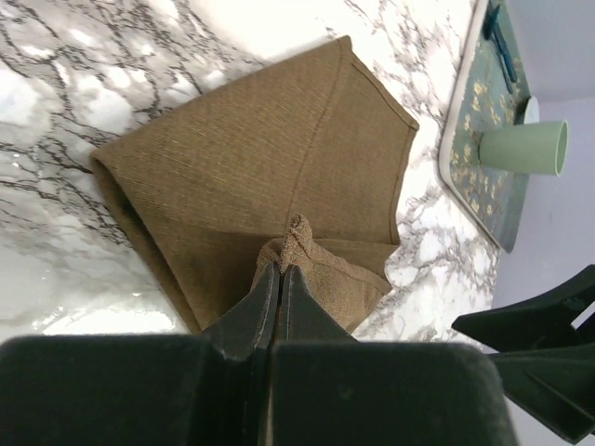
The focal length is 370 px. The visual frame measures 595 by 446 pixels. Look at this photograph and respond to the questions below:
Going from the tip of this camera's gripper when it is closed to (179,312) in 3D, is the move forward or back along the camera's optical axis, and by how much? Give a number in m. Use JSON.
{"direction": "forward", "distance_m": 0.070}

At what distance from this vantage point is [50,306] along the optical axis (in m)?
0.174

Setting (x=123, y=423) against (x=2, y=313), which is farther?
(x=2, y=313)

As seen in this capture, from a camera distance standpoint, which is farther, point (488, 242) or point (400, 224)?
point (488, 242)

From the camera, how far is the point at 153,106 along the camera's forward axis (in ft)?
0.649

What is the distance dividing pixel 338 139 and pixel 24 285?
0.243m

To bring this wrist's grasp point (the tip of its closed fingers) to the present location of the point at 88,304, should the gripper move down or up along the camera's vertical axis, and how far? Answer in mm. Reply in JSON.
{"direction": "down", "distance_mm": 21}

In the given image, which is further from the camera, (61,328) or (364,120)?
(364,120)

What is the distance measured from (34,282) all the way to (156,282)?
0.060 meters

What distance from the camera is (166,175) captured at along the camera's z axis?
0.197m

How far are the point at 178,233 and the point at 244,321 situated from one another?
0.135 m

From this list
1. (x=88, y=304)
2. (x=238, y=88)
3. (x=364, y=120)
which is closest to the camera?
(x=88, y=304)

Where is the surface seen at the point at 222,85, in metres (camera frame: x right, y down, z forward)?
(-0.048, -0.089, 0.227)

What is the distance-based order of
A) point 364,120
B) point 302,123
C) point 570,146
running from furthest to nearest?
point 570,146 → point 364,120 → point 302,123

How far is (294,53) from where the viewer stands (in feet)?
0.878

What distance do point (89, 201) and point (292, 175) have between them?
0.142 meters

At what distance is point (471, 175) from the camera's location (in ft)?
1.848

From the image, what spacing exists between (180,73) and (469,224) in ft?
1.764

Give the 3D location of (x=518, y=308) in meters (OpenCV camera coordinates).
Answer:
(0.179, 0.067, 0.296)

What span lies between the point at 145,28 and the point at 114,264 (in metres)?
0.126

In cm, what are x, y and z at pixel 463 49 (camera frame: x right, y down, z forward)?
(22.4, -24.4, 49.4)

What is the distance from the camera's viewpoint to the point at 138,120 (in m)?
0.193

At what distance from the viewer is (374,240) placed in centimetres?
37.8

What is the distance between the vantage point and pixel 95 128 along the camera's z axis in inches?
7.02

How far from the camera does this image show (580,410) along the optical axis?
0.241 meters

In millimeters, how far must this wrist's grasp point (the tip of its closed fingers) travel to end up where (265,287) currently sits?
35

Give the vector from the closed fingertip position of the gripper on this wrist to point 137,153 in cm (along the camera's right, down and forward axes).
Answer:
(-7.6, -5.6, 3.4)
